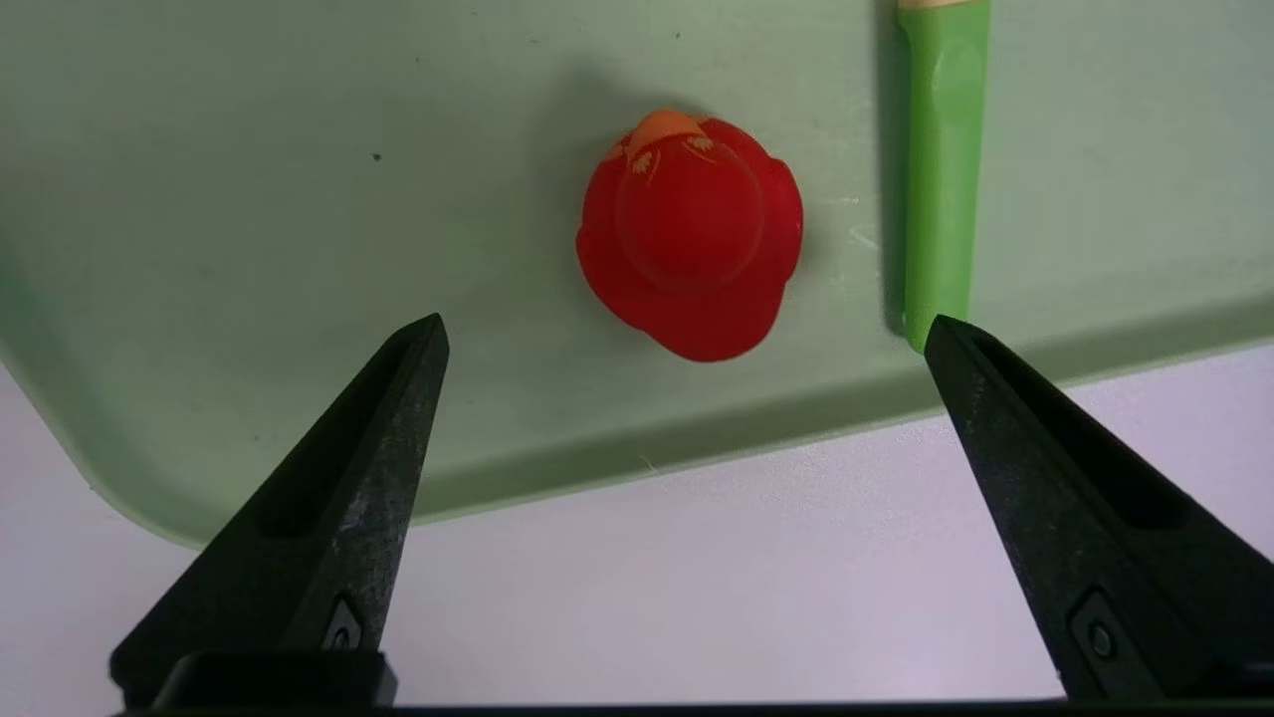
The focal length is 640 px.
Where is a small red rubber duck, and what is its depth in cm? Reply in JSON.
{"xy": [688, 242], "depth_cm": 11.2}
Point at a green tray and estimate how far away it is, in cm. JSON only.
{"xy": [294, 167], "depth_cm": 13.9}
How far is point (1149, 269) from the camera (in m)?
0.162
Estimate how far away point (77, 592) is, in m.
0.181
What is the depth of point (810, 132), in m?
0.143
